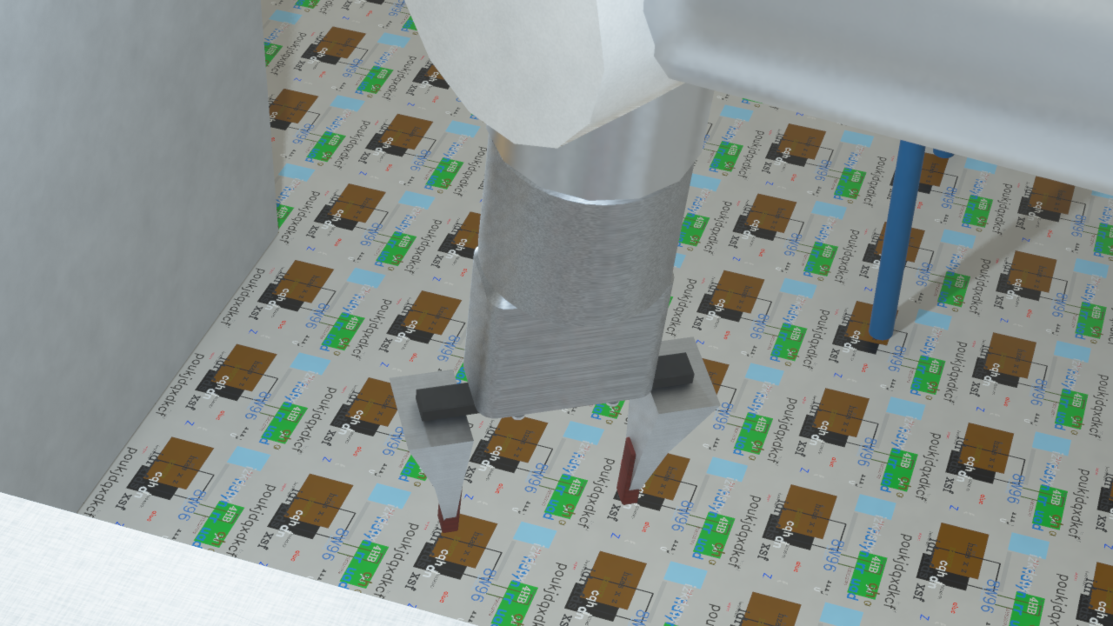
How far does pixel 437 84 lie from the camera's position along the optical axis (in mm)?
2766

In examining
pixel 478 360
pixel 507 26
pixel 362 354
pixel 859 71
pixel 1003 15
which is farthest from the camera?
pixel 362 354

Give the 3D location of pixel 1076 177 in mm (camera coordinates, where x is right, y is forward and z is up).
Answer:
(117, 468, 31)

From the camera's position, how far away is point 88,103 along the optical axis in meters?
1.964

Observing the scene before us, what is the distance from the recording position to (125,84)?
6.661 ft

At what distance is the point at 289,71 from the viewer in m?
2.780

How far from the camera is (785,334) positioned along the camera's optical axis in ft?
7.870

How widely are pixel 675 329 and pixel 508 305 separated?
5.702 ft

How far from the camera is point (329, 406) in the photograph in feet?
7.498

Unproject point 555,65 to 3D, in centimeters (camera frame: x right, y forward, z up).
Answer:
(0.0, 55.2, 6.6)

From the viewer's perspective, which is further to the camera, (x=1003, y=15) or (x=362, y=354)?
(x=362, y=354)

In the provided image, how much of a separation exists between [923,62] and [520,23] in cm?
12.6

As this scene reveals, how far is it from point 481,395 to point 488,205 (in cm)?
8.2

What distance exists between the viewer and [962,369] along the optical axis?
2.361 meters

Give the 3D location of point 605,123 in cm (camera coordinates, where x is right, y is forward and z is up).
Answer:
(1.4, 57.5, 5.3)

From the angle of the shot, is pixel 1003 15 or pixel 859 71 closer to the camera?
pixel 1003 15

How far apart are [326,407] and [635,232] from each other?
1.682m

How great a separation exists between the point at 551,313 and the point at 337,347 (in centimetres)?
172.4

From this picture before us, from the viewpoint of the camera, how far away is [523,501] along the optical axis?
2.183 m

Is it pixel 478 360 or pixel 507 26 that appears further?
pixel 478 360

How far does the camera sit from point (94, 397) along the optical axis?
83.68 inches

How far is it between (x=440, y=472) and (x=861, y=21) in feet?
0.974

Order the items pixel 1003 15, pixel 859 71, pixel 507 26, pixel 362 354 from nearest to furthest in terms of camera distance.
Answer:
pixel 1003 15 < pixel 859 71 < pixel 507 26 < pixel 362 354
